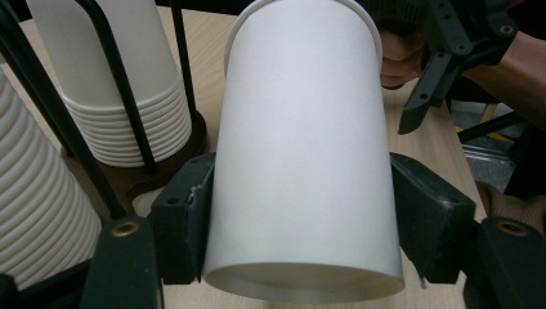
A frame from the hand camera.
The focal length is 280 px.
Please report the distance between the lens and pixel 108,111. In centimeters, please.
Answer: 16.3
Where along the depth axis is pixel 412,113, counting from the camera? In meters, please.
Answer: 0.132
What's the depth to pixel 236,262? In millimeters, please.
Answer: 60
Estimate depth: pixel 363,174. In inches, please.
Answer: 2.6
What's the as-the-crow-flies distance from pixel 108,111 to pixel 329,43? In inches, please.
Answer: 5.5
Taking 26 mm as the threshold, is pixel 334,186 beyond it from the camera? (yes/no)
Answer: yes
